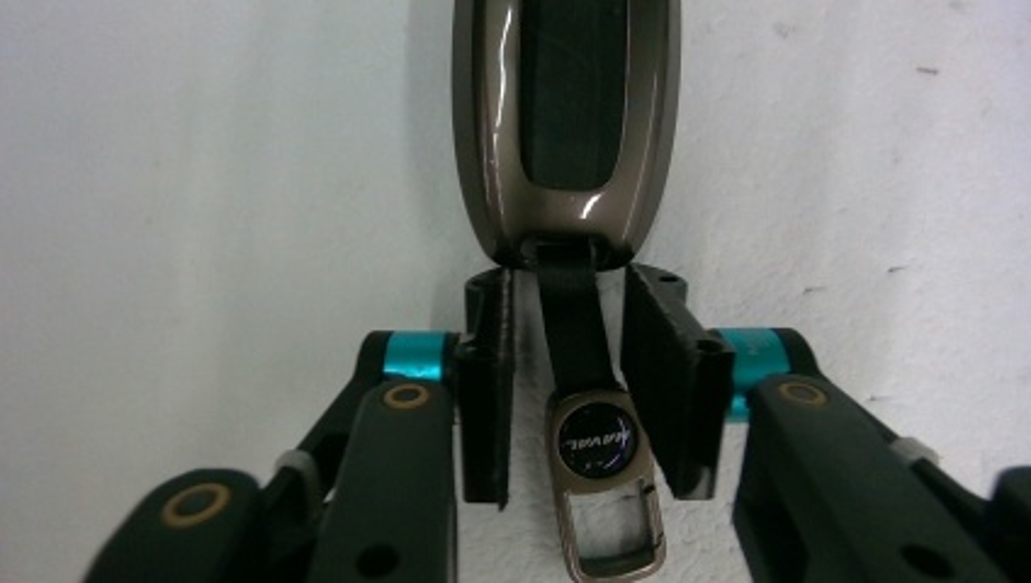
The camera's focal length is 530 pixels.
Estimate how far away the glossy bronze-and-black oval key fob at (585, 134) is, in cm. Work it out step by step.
Actual size ≈ 3.9 cm
Endpoints: (455, 134), (672, 134)
Size in the image = 672 - 455 = 217 px
Distance = focal length * actual size / size in the image = 530 * 3.9 / 217 = 9.5 cm
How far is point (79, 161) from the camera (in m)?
0.10
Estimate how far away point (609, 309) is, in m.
0.11
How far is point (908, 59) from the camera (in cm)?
11.1
